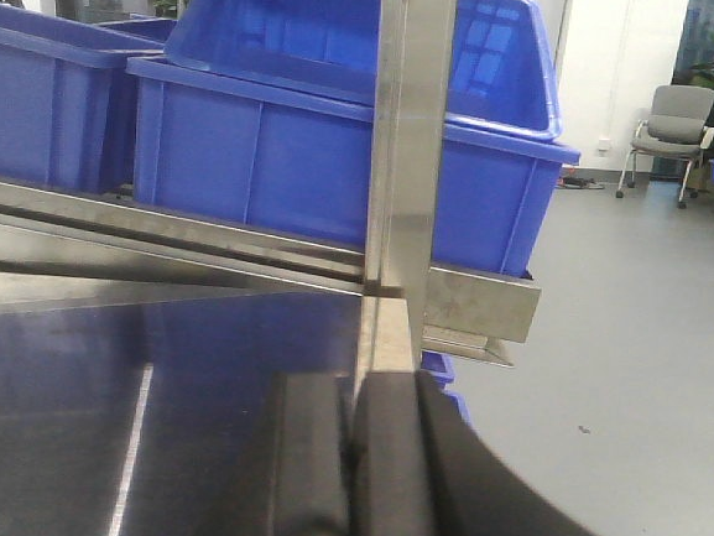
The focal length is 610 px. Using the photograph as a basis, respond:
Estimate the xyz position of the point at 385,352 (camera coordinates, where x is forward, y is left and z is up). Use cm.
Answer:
(50.7, -2.3, -6.9)

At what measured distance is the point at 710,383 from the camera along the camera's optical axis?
6.747 ft

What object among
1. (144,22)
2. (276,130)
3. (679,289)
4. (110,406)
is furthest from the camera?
(679,289)

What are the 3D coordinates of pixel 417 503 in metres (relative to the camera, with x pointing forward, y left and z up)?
(0.083, -0.008, -0.031)

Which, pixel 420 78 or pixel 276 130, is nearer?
pixel 420 78

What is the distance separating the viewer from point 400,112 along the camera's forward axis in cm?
57.1

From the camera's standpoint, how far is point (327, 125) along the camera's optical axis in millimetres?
636

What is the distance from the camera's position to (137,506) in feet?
1.05

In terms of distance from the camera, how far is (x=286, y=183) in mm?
659

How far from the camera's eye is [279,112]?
0.64 metres

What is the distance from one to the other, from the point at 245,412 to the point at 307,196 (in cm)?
31.0

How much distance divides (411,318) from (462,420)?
1.741ft

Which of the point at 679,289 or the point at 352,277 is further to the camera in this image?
the point at 679,289

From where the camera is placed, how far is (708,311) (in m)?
2.60

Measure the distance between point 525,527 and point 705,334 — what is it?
8.850 feet

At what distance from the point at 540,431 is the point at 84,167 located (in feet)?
4.82

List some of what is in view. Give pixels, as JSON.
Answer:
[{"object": "office chair", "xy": [672, 133]}]

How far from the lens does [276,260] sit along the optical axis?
0.66 metres
